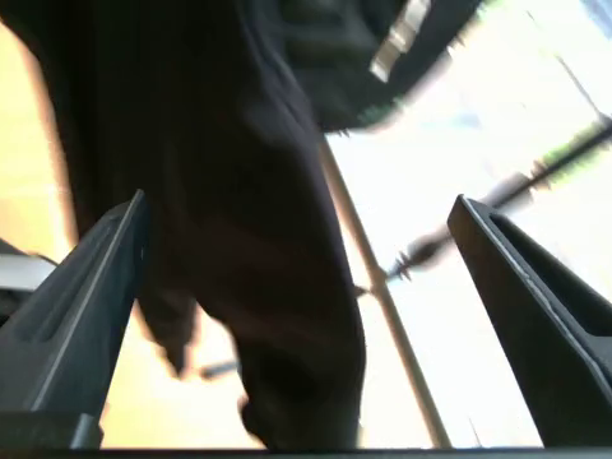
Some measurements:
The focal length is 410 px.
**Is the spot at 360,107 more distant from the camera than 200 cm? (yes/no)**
No.

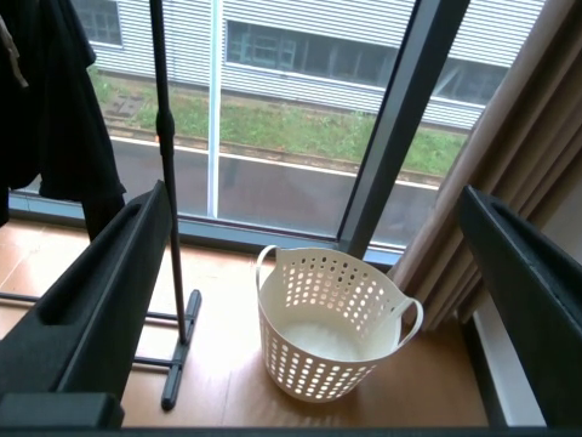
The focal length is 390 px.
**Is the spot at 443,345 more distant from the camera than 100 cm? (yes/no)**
Yes.

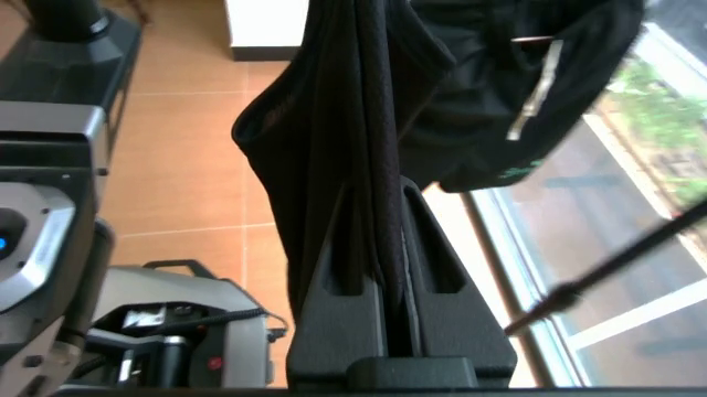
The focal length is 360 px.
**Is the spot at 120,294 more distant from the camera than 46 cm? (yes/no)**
Yes.

